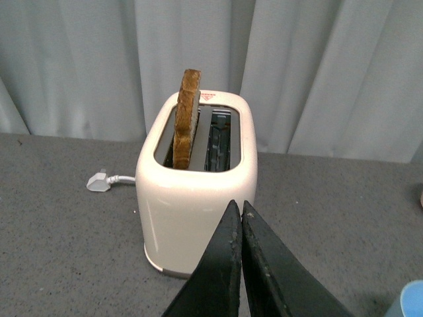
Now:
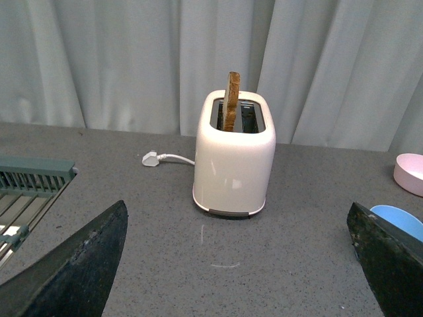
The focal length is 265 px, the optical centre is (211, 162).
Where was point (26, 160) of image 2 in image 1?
out of view
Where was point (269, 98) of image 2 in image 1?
[258, 98]
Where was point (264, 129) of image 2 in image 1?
[239, 160]
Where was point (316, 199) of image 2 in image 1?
[318, 242]
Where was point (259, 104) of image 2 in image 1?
[238, 113]
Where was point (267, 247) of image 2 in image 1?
out of view
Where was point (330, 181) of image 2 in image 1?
[337, 211]
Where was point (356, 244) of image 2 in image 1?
on the gripper
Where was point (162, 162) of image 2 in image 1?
[115, 184]
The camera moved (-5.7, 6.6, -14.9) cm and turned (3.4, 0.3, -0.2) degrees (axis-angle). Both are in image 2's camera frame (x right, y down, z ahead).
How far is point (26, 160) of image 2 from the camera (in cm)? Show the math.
Match in image 1: out of view, so can't triangulate
Depth ≈ 57.7 cm
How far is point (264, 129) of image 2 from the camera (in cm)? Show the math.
Match in image 1: (239, 160)
Lens distortion: small
With the camera's turn undone = (239, 160) rotated by (-3.4, -0.3, 0.2) degrees = (238, 176)
Parallax in y = 176 − 129 = 47 px
Pixels from centre = 176 − 162 = 14 px
Depth = (focal length × move down − pixels from centre × move ahead) ÷ parallax = (265 × 6.6 − 14 × (-14.9)) ÷ 47 = (1749 − (-208.6)) ÷ 47 = 1957.6 ÷ 47 = 41.7 cm
